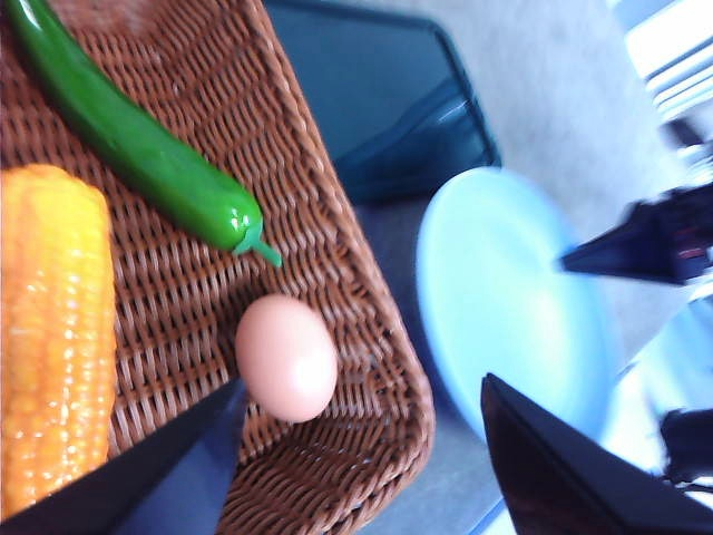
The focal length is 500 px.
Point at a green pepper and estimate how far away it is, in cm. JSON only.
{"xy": [198, 197], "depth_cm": 22.6}
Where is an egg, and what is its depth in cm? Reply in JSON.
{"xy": [285, 351], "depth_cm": 22.3}
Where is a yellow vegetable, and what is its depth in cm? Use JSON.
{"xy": [58, 275], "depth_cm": 16.7}
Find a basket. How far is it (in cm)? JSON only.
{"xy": [204, 64], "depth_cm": 26.9}
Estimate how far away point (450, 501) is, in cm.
31.4
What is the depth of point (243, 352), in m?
0.23
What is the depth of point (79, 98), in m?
0.22
